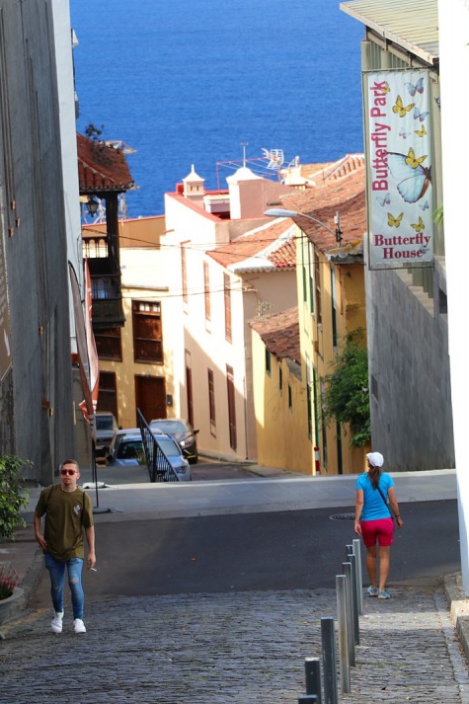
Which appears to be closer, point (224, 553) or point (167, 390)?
point (224, 553)

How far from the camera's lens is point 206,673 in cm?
1035

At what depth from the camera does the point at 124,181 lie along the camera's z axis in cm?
4085

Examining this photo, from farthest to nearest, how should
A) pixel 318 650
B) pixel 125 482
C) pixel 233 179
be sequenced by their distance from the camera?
pixel 233 179
pixel 125 482
pixel 318 650

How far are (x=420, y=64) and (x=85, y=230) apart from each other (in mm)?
37212

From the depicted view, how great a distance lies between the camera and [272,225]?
56.4m

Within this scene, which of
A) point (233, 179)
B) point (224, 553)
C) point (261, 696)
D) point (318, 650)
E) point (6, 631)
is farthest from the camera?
point (233, 179)

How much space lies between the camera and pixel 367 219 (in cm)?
2343

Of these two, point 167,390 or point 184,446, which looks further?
point 167,390

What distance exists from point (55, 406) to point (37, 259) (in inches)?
178

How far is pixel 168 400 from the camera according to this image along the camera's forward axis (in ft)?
218

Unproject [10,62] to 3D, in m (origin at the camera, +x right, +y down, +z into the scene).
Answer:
(-3.74, -4.83, 24.16)

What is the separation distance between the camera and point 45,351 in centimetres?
2851

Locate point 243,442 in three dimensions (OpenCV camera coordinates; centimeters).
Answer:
(33, 336, 5352)

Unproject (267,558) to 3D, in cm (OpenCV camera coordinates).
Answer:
(38, 243, 1701)

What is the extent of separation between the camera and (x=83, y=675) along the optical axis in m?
10.5

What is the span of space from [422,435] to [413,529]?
818cm

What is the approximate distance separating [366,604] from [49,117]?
22.1m

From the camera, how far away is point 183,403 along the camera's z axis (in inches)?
2529

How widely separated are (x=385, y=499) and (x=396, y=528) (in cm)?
395

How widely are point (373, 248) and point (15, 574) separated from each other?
9946 millimetres

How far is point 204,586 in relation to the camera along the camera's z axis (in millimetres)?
15781

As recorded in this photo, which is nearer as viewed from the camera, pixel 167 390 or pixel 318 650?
pixel 318 650
